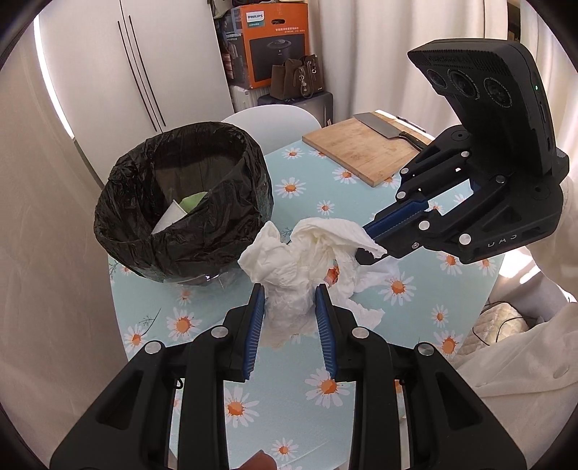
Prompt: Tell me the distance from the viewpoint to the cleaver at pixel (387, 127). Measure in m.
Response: approximately 0.571 m

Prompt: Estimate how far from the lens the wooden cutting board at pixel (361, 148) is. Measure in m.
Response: approximately 0.514 m

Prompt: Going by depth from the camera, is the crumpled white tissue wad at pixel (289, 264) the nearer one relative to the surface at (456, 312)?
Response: yes

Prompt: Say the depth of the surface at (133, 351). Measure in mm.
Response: approximately 276 mm

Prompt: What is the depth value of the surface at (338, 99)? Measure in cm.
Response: approximately 112.0 cm

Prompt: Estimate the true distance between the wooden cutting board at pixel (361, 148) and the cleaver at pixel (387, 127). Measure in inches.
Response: approximately 6.6 in

